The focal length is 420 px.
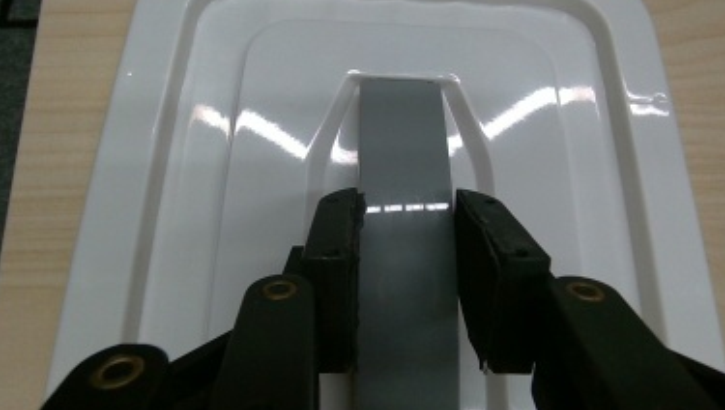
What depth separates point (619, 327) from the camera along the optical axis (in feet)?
0.202

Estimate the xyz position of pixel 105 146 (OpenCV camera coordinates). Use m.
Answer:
(-0.078, -0.018, 0.129)

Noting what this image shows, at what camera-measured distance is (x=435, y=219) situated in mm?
104

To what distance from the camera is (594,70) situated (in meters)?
0.154

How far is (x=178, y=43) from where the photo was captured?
141 millimetres

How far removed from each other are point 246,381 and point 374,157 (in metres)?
0.070

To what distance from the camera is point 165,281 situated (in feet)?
0.401

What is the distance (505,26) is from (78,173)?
15.4 centimetres

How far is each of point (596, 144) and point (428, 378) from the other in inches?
4.14

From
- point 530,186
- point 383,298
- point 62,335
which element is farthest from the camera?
point 530,186

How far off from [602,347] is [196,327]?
0.337 feet

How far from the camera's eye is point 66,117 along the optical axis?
13.3 cm

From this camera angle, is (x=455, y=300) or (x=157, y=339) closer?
(x=455, y=300)

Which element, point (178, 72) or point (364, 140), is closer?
point (364, 140)

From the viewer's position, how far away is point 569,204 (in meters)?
0.138

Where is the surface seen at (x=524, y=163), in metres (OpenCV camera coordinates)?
(0.055, -0.014, 0.141)

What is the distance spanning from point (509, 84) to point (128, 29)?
0.436 ft

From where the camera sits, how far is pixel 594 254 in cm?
13.4

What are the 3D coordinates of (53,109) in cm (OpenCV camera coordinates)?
(-9.8, -3.0, 13.4)

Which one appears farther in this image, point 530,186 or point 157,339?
point 530,186

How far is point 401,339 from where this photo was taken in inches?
3.66

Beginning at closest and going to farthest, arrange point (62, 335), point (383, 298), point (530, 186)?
1. point (383, 298)
2. point (62, 335)
3. point (530, 186)
